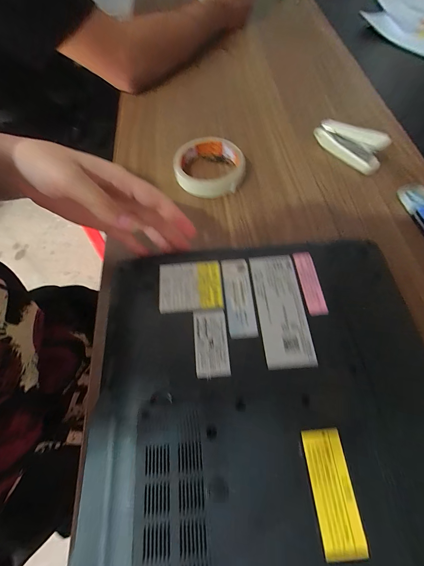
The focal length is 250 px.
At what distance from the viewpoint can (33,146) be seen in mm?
189

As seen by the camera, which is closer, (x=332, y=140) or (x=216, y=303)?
(x=216, y=303)

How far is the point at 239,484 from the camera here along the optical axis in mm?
162

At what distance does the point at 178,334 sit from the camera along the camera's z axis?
0.668 feet

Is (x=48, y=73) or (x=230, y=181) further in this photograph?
(x=48, y=73)

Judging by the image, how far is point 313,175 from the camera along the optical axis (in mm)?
327

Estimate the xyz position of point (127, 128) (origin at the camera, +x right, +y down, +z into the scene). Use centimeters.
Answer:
(-15.9, -29.2, 47.3)

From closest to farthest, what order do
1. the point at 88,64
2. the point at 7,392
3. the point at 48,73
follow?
1. the point at 7,392
2. the point at 88,64
3. the point at 48,73

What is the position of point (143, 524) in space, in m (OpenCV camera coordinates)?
(-0.042, 0.146, 0.151)

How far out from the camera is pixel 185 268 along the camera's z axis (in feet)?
0.761

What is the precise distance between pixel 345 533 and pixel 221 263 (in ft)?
0.651

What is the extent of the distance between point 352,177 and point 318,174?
0.046 m

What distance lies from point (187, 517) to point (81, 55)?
0.570 meters

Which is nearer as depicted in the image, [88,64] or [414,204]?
[414,204]

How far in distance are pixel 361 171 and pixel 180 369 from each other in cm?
33.5

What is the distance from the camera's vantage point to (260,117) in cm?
42.3

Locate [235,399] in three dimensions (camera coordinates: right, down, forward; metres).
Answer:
(0.017, 0.084, 0.181)

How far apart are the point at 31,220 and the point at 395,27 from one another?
148.3 centimetres

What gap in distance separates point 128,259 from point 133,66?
1.162 feet

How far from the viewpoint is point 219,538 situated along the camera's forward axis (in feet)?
0.491

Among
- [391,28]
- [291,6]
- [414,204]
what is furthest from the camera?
[291,6]

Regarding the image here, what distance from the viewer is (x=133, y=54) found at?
15.22 inches

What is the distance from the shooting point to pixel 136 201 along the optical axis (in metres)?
0.219
